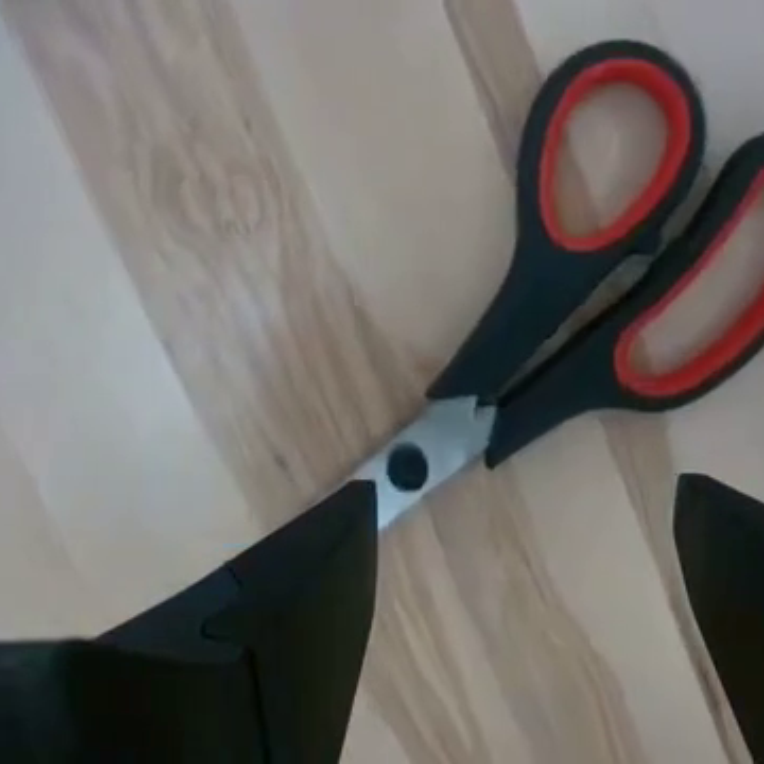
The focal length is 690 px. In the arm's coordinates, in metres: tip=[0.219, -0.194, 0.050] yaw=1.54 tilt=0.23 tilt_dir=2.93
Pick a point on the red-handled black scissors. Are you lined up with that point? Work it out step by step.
Red-handled black scissors: at (487, 414)
Going straight down, the gripper lands at: (495, 435)
Error right in the picture ~ -0.002 m
Error up in the picture ~ 0.006 m
Picture right, in the arm's axes = (cos(yaw), sin(yaw)) = (cos(1.54), sin(1.54)) = (0.031, 1.000)
Picture up, in the arm's axes = (-sin(yaw), cos(yaw)) = (-1.000, 0.031)
Move = error right * picture right + error up * picture up = -0.002 * (0.031, 1.000) + 0.006 * (-1.000, 0.031) = (-0.006, -0.002) m
Goal = tip + move = (0.219, -0.194) + (-0.006, -0.002) = (0.213, -0.196) m
Length of the move = sqrt((-0.006)**2 + (-0.002)**2) = 0.006 m
Lined up (within 0.02 m)? 0.006 < 0.02, so yes
